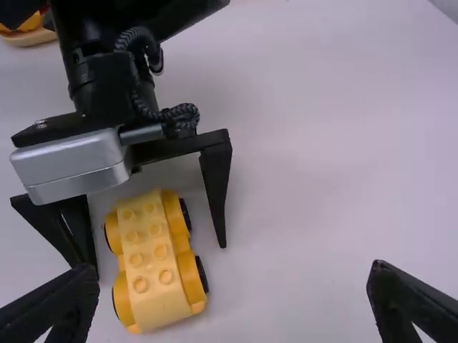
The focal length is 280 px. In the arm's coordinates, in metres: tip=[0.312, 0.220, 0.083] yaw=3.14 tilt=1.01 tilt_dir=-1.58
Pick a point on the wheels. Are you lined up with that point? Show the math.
Wheels: pixel (122, 301)
Going straight down, the gripper lands at: (233, 313)
Error right in the picture ≈ -0.069 m
Error up in the picture ≈ 0.005 m
Picture right, in the arm's axes = (cos(yaw), sin(yaw)) = (cos(3.14), sin(3.14)) = (-1.000, 0.002)
Picture up, in the arm's axes = (-sin(yaw), cos(yaw)) = (-0.002, -1.000)
Move = error right * picture right + error up * picture up = -0.069 * (-1.000, 0.002) + 0.005 * (-0.002, -1.000) = (0.069, -0.005) m
New position = tip + move = (0.312, 0.220) + (0.069, -0.005) = (0.381, 0.215) m
Length of the move = sqrt(0.069^2 + (-0.005)^2) = 0.069 m
Lined up (within 0.02 m)? 0.069 >= 0.02, so no
